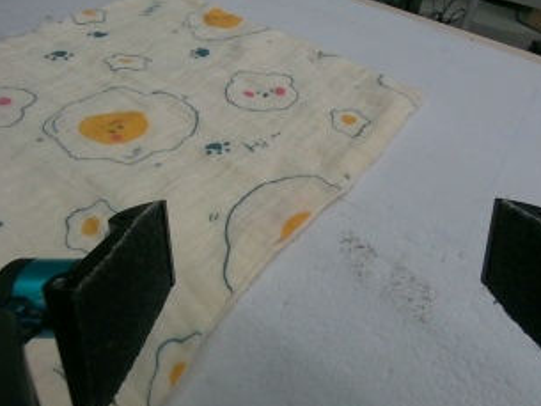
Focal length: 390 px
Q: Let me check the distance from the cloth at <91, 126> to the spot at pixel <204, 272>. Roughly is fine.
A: 127mm
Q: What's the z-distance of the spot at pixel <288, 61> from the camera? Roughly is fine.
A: 305mm
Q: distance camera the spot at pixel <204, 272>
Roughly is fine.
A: 170mm
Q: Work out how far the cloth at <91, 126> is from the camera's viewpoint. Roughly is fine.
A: 236mm
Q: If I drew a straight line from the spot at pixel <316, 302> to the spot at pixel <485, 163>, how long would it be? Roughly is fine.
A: 148mm
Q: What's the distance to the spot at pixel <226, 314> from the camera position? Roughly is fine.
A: 157mm
